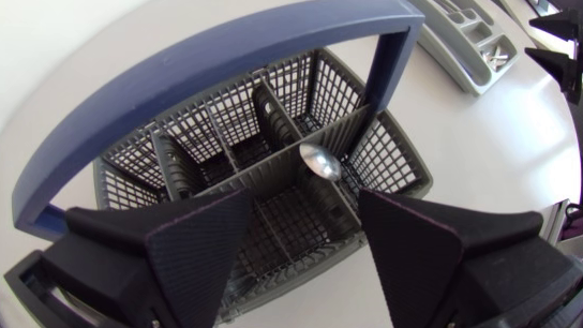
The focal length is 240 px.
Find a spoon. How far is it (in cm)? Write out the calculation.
Location: (322, 161)
Endpoints: (302, 143), (339, 179)
Size in the image = sqrt((339 - 302)^2 + (179 - 143)^2) = 52 px
Actual size ≈ 3.5 cm
Depth = focal length * actual size / size in the image = 240 * 3.5 / 52 = 16.2 cm
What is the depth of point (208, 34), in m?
0.061
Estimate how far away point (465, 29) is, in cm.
37.2
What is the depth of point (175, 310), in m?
0.046
